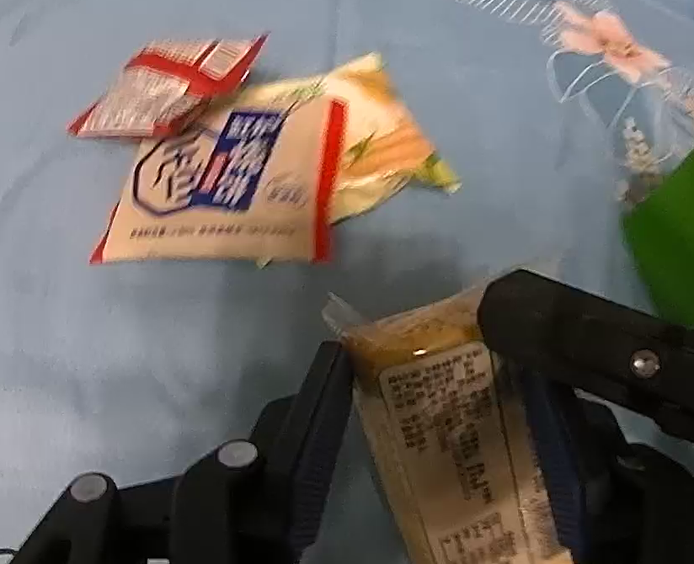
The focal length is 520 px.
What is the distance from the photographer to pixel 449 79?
0.876 feet

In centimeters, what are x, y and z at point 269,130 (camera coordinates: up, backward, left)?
(5.5, -18.6, 3.0)

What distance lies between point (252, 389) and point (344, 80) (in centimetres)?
13.0

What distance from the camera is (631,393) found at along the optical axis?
79mm

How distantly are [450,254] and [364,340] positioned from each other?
10.1 cm

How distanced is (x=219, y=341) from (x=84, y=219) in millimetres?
74

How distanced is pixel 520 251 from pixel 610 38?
242mm

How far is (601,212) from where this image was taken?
244 millimetres

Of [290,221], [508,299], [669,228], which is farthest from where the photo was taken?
[669,228]

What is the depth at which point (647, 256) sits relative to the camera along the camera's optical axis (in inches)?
8.92

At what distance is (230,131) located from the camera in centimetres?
18.8

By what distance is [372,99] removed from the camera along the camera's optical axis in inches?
8.11

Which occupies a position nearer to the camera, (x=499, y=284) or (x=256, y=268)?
(x=499, y=284)

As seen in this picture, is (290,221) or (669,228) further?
(669,228)

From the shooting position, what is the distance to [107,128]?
0.185 m

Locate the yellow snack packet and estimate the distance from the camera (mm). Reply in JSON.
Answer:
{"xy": [465, 461], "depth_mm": 123}

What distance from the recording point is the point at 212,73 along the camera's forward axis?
0.617 feet

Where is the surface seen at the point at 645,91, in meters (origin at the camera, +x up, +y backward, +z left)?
(0.134, -0.303, -0.209)
